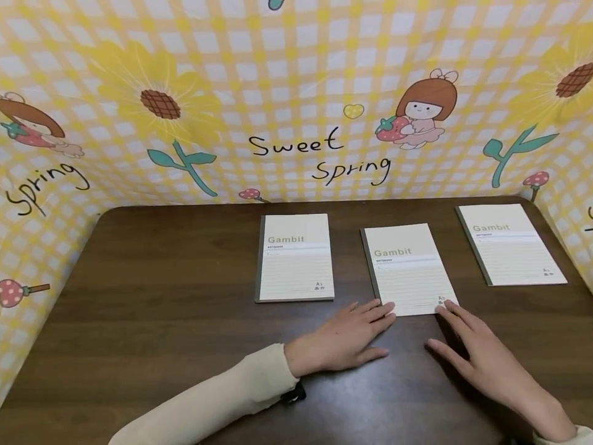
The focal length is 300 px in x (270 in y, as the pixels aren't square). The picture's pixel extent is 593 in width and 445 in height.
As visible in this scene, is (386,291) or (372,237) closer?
(386,291)

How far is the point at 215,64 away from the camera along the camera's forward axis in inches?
15.14

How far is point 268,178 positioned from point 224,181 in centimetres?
9.9

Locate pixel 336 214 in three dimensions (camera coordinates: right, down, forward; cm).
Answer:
(9.0, -2.0, 66.8)

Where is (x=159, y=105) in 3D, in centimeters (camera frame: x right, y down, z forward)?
(-20.4, -19.5, 45.9)

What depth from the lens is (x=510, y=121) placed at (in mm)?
502

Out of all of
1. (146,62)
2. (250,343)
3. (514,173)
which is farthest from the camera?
(514,173)

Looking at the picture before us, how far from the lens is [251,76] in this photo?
0.398m

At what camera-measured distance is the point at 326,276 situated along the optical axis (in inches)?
22.35

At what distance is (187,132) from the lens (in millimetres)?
515

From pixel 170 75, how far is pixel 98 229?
1.571 feet

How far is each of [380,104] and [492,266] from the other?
40.4 cm

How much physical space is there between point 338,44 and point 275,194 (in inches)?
14.26

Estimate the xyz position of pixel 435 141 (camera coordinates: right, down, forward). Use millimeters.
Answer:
(251, -163, 536)

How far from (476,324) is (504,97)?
396mm

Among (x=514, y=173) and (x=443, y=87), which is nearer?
(x=443, y=87)

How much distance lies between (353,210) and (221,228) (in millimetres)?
303

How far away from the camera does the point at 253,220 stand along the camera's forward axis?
27.10 inches

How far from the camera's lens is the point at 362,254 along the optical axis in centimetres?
60.9

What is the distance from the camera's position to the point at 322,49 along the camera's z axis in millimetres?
379

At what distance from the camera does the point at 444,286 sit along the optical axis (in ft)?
1.824

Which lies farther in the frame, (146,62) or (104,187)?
(104,187)

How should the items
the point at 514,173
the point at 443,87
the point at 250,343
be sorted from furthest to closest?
the point at 514,173, the point at 250,343, the point at 443,87
